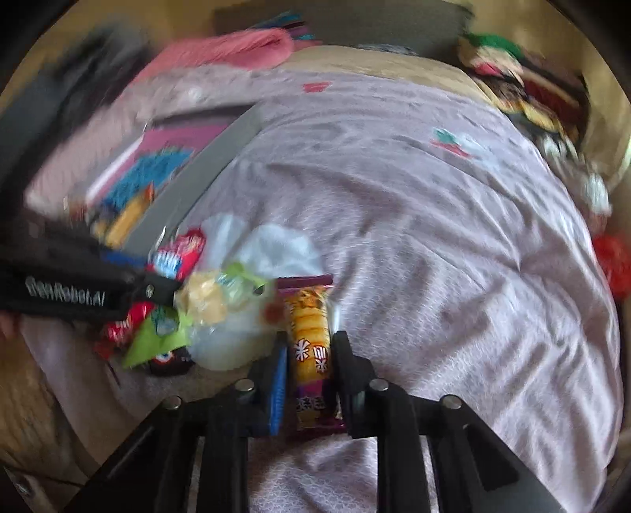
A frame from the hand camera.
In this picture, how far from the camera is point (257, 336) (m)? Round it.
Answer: about 0.13 metres
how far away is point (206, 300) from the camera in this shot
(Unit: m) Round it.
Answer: about 0.12 metres
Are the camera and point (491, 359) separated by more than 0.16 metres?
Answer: no
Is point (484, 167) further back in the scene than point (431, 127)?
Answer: no
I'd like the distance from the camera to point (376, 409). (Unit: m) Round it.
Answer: about 0.07 metres
